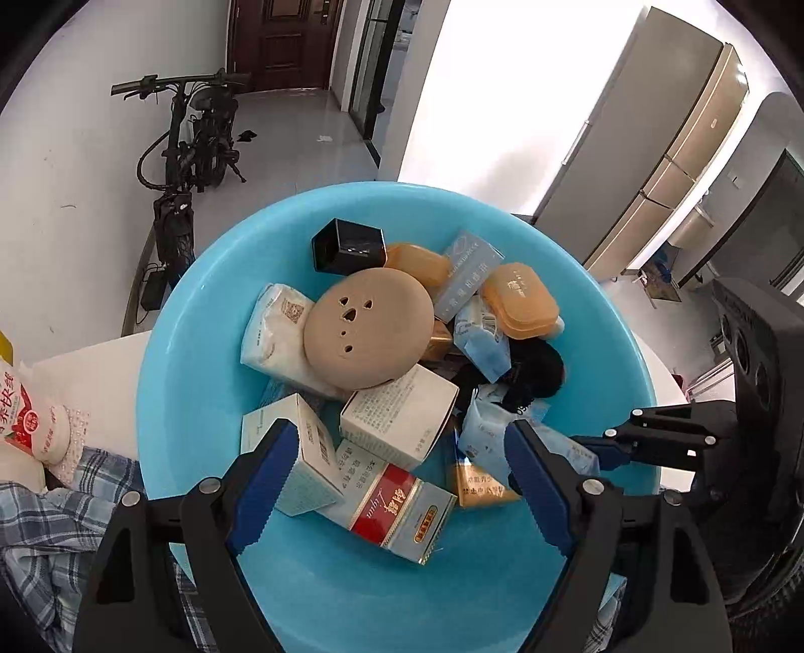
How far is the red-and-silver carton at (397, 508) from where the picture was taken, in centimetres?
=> 18.0 cm
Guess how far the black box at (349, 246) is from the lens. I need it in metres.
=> 0.184 m
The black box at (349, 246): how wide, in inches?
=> 2.0 in
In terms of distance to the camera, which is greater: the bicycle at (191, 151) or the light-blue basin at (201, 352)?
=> The bicycle
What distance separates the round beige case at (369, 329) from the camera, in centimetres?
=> 17.4 cm
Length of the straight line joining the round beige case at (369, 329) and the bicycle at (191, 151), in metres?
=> 1.266 m
